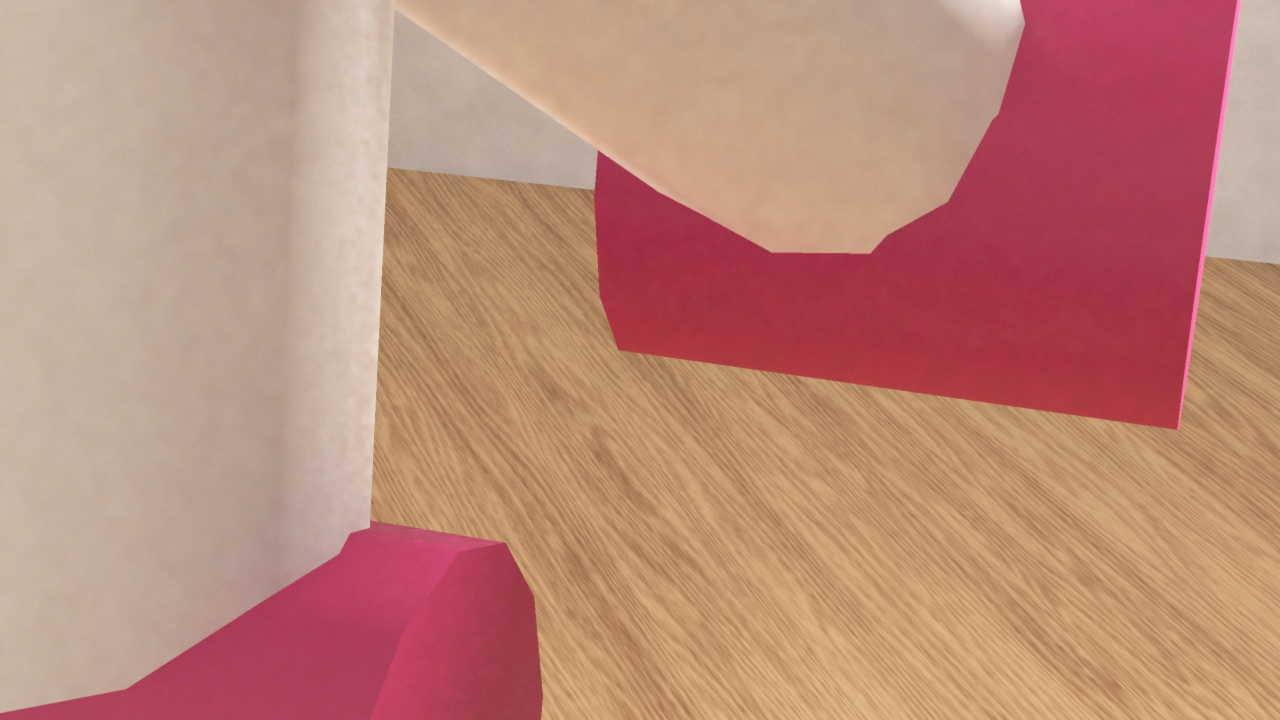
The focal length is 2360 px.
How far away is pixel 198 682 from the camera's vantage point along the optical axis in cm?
30.4

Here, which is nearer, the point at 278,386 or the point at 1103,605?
the point at 278,386

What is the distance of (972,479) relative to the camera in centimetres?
220.0

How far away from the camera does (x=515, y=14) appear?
34.9cm

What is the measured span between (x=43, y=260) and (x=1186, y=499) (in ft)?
6.491

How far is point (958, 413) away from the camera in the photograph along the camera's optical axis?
2326 millimetres

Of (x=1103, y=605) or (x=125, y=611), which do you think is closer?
(x=125, y=611)

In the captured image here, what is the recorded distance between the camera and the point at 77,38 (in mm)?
282

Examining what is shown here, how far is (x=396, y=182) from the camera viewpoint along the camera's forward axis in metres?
2.859

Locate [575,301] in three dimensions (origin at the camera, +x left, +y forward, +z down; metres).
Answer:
(0.070, 2.549, -0.063)

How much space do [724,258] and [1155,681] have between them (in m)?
1.546

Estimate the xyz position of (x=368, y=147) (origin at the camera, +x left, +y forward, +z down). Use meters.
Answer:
(0.036, 0.315, -0.028)

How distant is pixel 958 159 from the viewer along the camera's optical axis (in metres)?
0.405

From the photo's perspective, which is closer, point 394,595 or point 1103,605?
point 394,595

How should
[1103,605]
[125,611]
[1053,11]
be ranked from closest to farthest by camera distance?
[125,611], [1053,11], [1103,605]

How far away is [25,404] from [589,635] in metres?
1.655

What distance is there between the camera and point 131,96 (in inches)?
11.19

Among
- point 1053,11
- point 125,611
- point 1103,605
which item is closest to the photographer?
point 125,611

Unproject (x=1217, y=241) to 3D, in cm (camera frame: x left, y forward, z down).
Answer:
(-66.3, 270.4, -13.6)

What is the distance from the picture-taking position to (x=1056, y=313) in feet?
1.356

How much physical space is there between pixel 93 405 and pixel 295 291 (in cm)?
3.0

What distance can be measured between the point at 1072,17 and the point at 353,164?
152mm

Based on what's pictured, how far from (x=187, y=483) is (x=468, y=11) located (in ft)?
0.294
